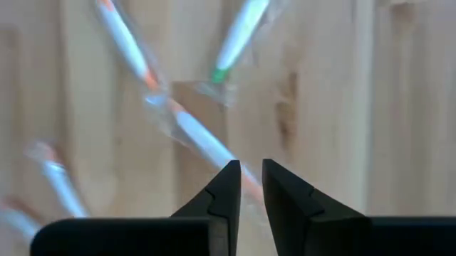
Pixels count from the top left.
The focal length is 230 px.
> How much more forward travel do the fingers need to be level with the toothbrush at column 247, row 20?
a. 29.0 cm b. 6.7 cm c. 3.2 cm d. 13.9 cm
b. 6.7 cm
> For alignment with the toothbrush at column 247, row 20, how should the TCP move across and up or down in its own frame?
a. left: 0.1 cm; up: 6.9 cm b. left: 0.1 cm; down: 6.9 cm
a. left: 0.1 cm; up: 6.9 cm
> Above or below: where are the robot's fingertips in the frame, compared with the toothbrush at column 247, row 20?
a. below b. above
a. below
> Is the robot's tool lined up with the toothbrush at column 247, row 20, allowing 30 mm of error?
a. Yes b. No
b. No
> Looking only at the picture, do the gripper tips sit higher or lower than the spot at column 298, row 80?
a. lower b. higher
a. lower
